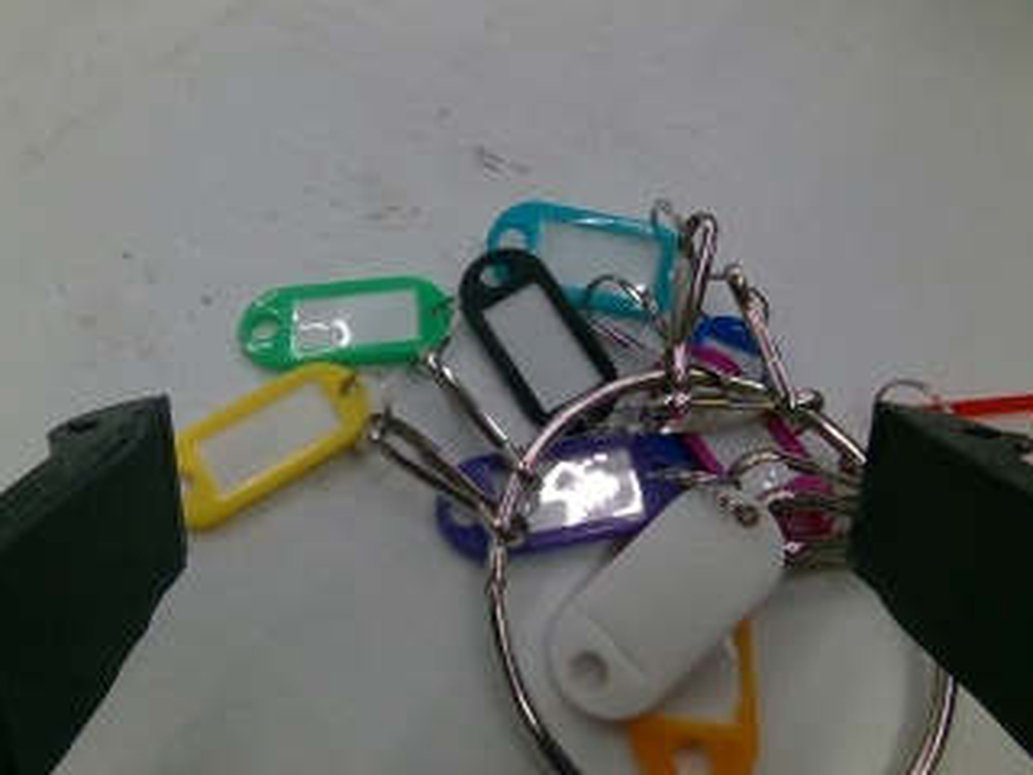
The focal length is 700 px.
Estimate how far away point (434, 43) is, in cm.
21.2
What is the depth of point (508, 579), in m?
0.14
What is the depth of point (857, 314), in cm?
16.7
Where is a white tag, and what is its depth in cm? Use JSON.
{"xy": [666, 599], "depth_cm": 12.4}
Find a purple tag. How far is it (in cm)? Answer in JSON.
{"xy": [569, 492], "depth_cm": 13.9}
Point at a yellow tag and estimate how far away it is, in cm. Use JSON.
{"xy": [269, 444], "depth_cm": 14.5}
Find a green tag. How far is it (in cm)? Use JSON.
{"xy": [347, 321], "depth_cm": 16.1}
